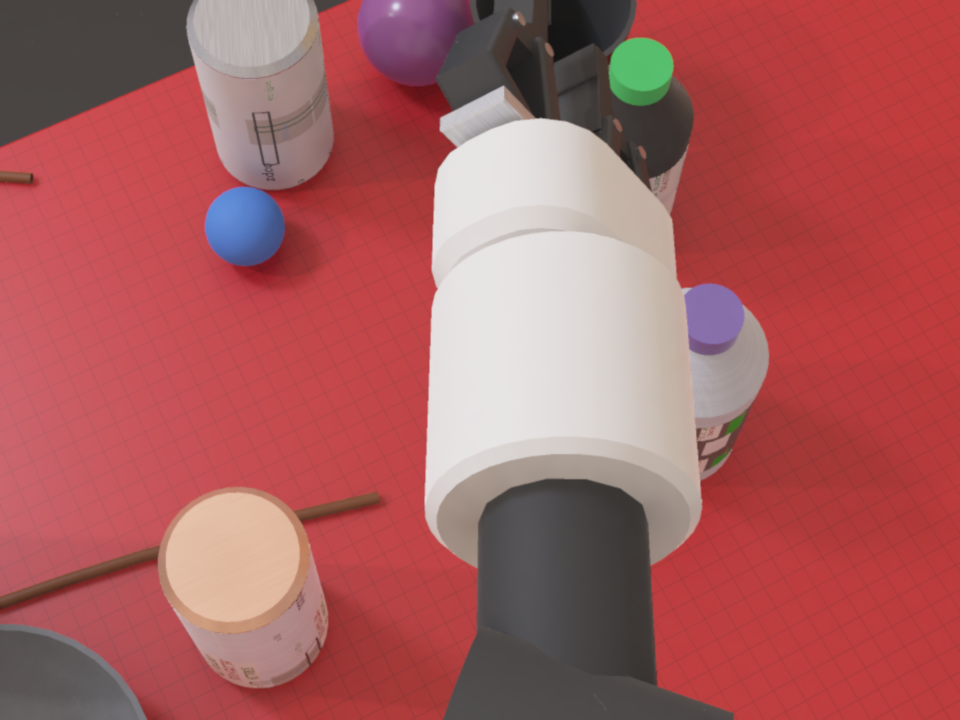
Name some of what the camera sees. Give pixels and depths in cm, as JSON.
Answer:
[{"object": "ball", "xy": [244, 226], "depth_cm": 86.4}]

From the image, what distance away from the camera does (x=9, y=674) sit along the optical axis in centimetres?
79.1

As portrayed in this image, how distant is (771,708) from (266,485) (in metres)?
0.280

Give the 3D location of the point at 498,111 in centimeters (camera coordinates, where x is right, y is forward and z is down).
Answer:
(0.5, 45.7, -7.0)

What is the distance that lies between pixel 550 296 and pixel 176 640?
1.509ft

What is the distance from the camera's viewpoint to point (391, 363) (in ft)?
2.880

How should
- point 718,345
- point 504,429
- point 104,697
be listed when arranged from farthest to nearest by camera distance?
point 104,697, point 718,345, point 504,429

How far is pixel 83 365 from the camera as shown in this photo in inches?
34.44

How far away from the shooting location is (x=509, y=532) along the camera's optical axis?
40.0cm

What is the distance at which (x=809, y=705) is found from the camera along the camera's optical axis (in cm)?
80.9

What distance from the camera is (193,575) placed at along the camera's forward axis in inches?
27.77

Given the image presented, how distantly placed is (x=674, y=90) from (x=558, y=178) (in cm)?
38.2

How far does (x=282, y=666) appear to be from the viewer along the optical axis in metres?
0.775

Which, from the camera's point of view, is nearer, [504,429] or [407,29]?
[504,429]

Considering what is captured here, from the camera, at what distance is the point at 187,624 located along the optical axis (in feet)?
2.343

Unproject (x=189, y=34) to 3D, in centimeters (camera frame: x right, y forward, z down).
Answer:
(-14.5, 81.7, -16.3)

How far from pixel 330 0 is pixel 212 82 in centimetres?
115.0

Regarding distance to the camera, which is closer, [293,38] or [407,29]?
[293,38]
